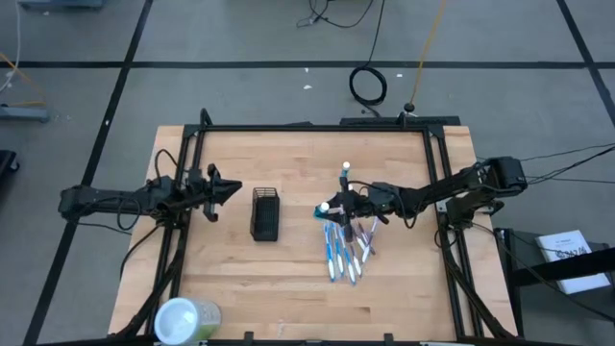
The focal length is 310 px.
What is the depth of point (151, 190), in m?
0.77
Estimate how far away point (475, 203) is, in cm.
80.4
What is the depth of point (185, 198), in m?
0.83
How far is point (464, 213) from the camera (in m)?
0.87
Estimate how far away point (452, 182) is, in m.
0.72
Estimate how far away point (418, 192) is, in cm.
79.3
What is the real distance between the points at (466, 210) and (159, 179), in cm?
83.1
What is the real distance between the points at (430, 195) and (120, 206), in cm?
82.9
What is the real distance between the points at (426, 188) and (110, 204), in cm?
83.8
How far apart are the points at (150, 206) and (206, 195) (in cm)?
15.8
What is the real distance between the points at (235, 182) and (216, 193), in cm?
6.2
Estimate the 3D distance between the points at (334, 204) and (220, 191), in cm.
31.5
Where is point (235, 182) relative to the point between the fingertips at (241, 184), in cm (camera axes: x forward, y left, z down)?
-0.1, 1.6, -0.5
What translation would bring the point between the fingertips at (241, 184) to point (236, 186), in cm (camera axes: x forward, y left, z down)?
-1.1, 1.1, 0.7
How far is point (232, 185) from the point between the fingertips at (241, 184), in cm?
2.7
